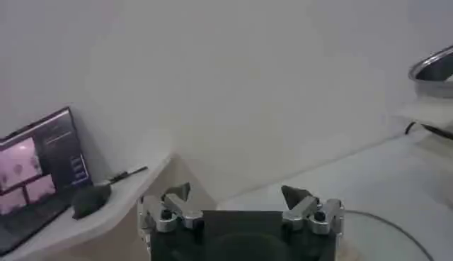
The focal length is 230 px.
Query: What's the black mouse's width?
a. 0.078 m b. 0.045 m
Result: a
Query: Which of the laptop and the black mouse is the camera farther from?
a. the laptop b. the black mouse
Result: a
